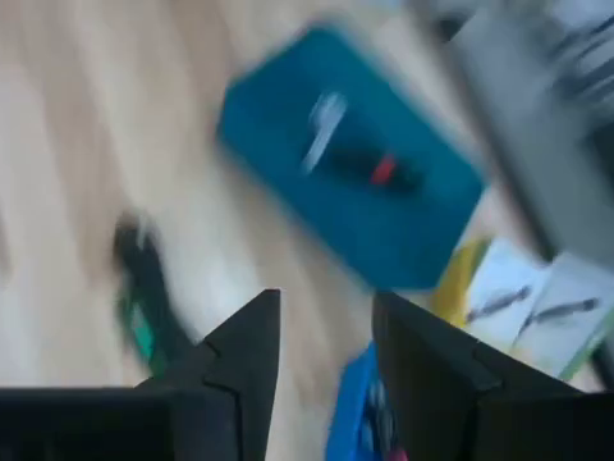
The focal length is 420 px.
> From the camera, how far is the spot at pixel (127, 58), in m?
It's roughly 0.385 meters from the lens.
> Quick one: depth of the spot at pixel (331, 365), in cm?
Maybe 37.4 centimeters.
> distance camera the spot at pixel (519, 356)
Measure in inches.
The camera is 17.2 inches from the spot at pixel (519, 356).
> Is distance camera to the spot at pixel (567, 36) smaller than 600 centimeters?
Yes.
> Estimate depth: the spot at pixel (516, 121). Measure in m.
That's 2.323 meters.
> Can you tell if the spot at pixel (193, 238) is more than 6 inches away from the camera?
Yes.
